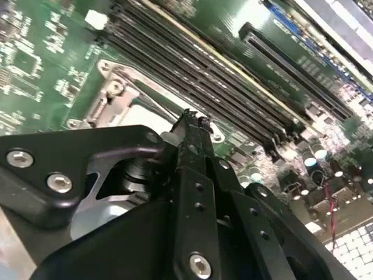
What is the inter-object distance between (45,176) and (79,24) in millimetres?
125

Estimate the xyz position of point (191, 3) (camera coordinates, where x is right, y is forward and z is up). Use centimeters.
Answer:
(0.3, 15.4, 7.5)

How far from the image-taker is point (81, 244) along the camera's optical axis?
0.201ft

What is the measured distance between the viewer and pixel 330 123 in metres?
0.20

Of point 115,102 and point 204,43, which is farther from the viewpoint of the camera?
point 115,102

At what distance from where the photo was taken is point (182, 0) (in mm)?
153

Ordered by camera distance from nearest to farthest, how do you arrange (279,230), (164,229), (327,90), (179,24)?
(164,229) → (279,230) → (179,24) → (327,90)

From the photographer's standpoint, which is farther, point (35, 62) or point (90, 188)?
point (35, 62)

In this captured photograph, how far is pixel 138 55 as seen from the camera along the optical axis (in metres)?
0.17

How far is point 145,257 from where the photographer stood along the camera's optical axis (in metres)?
0.07

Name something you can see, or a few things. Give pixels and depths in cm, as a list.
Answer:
- cpu cover [114,102]: 18.4 cm

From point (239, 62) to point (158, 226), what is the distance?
12.6cm

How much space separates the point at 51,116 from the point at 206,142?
5.06 inches

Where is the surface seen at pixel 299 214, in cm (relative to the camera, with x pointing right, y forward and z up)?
(9.4, 23.2, -6.2)

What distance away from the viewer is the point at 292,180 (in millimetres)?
227

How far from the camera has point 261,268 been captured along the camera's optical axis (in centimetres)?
7.0

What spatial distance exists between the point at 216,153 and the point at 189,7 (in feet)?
0.35

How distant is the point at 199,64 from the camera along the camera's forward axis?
0.561 feet
